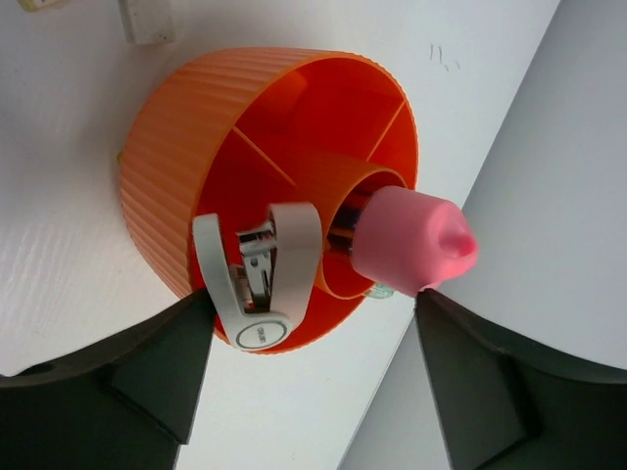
From the camera's view, to reach the pink cylinder seen at [411, 241], which way must the mini stapler seen at [259, 280] travel horizontally? Answer: right
To get to the round orange organiser seen at [176, 147] in this view, which way must the pink cylinder seen at [411, 241] slide, left or right? Answer: left
in the picture, is the round orange organiser seen at [176, 147] down or up relative to the mini stapler seen at [259, 280]? Answer: up
Image question: is the pink cylinder seen at [411, 241] up or down from the round orange organiser seen at [176, 147]? Answer: down
